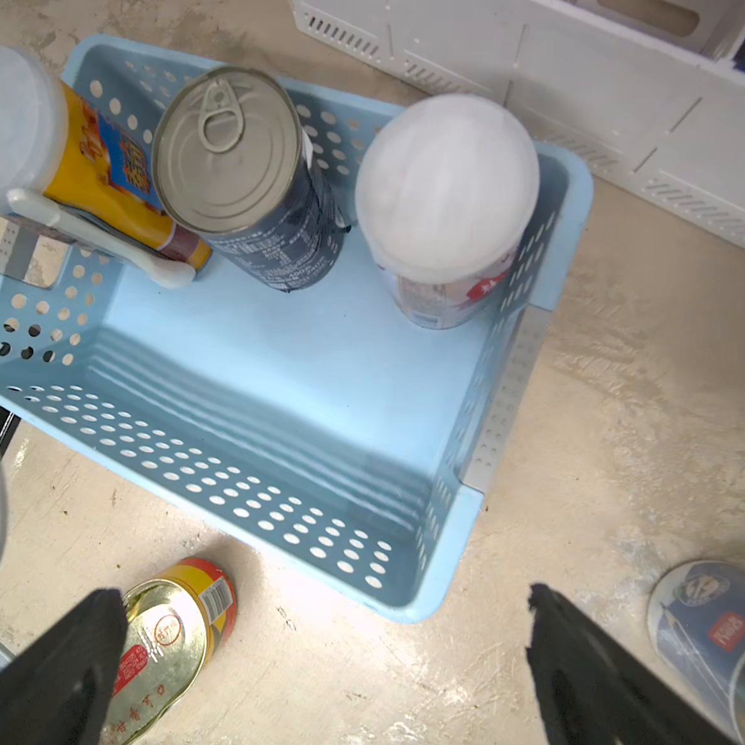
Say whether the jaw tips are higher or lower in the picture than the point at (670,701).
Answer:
Higher
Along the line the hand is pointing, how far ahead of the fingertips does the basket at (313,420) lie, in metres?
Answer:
~0.187 m
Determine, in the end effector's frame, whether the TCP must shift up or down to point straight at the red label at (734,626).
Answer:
Down
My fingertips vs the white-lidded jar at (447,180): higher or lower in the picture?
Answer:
Lower
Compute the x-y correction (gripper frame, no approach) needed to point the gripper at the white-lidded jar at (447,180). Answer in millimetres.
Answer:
Right by 44 mm, up by 78 mm
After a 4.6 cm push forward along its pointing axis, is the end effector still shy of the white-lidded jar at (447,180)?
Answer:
Yes
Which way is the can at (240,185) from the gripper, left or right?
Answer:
Left
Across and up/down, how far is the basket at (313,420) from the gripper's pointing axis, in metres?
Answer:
Left by 0.010 m, down by 0.069 m
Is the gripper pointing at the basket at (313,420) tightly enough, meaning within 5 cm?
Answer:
No
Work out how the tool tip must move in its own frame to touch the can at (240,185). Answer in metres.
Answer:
Left by 0.041 m, up by 0.073 m, forward by 0.150 m
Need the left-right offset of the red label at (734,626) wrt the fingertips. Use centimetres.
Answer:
Right by 17.9 cm
